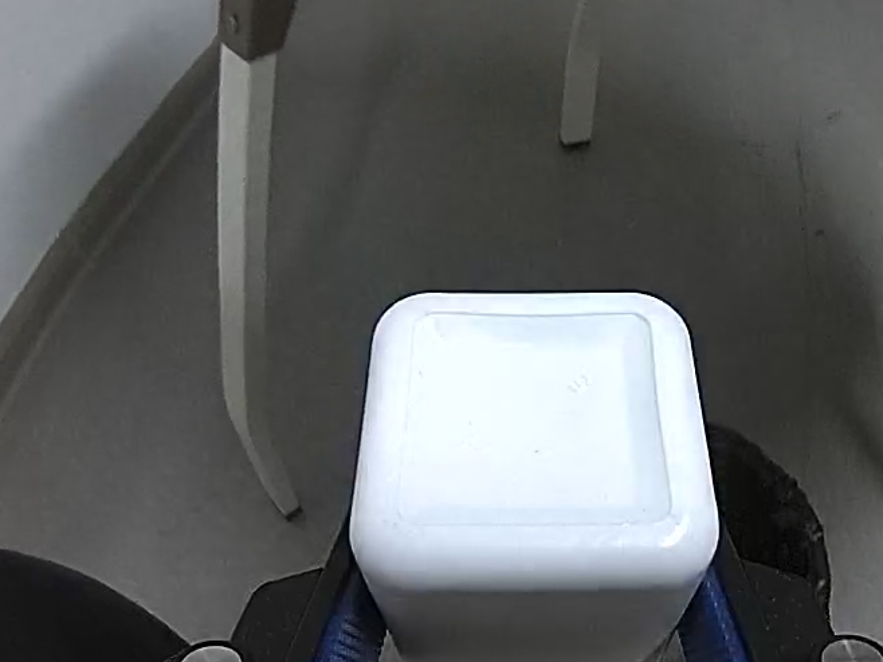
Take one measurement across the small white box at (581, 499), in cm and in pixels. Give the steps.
Physical span ≈ 3.8 cm
Edge pixels: (353, 502), (714, 498)
Span in the image = √((714 - 353)² + (502 - 498)²) = 361 px
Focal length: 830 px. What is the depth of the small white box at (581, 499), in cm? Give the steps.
Depth = focal length × physical span / span in the image = 830 × 3.8 / 361 = 8.7 cm
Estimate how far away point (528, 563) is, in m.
0.081
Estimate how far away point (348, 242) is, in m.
1.054
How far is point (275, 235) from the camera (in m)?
1.062
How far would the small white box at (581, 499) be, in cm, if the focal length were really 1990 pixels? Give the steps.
Depth = focal length × physical span / span in the image = 1990 × 3.8 / 361 = 20.9 cm
